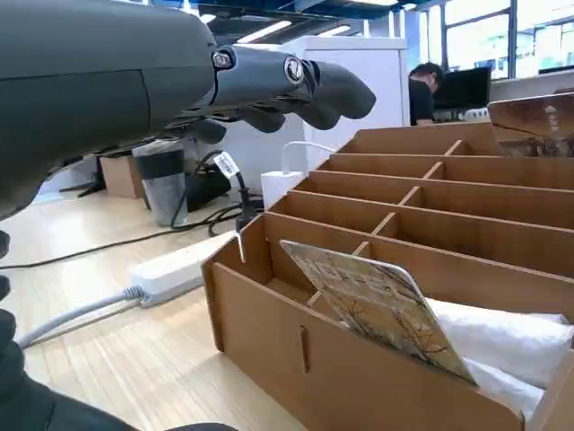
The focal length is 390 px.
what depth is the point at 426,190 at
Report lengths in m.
About 0.215 m from the camera.
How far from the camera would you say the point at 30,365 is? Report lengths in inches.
Roughly 10.9 in.
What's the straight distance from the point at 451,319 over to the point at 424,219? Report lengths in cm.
~5.8 cm
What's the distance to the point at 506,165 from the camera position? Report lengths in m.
It's roughly 0.200 m from the lens.
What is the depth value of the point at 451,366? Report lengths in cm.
I'd estimate 11.9 cm.
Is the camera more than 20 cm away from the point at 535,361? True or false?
False.
